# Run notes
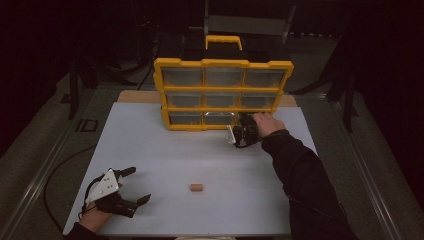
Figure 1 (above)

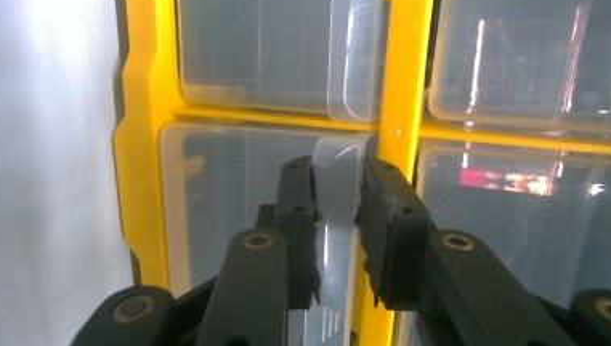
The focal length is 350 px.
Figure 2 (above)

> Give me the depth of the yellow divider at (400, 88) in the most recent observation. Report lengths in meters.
0.11 m
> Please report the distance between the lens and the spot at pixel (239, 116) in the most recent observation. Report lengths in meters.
0.13 m
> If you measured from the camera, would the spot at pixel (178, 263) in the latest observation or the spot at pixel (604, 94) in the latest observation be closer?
the spot at pixel (604, 94) in the latest observation
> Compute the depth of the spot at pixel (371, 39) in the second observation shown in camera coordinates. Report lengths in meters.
0.10 m
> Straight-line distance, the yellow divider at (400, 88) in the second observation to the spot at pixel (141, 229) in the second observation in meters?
0.12 m
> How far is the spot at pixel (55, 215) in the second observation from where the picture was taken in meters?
0.13 m
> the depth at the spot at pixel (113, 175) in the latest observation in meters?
0.15 m
